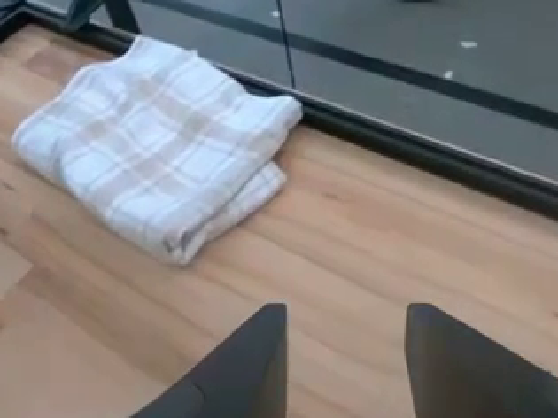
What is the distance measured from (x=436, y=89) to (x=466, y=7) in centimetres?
45.0

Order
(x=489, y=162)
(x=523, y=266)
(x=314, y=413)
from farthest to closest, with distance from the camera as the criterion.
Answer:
1. (x=489, y=162)
2. (x=523, y=266)
3. (x=314, y=413)

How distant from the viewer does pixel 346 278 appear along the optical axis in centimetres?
45.7

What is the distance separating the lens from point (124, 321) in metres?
0.460

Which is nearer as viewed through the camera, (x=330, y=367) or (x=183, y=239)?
(x=330, y=367)

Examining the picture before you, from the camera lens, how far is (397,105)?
1.801 meters

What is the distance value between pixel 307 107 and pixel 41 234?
0.276 metres

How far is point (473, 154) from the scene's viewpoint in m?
0.500

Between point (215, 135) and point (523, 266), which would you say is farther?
point (215, 135)

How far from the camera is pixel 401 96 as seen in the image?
1.821m

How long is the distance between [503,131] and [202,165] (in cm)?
137.5

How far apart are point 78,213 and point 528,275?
1.300 ft

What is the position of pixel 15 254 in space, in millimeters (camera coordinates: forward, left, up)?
(520, 236, -41)

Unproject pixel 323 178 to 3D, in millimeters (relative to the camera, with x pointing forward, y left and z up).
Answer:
(526, -41, 28)

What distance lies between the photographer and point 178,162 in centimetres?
53.3

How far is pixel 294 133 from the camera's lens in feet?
1.862

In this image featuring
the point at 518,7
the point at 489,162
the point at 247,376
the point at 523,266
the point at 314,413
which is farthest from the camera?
the point at 518,7

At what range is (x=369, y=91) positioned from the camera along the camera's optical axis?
1860mm

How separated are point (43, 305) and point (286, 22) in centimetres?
186.5

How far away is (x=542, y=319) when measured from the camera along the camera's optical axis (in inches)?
16.21

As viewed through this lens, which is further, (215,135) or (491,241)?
(215,135)

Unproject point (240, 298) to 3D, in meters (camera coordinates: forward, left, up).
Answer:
(0.458, 0.031, -0.071)

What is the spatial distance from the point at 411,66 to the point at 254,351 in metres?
1.939
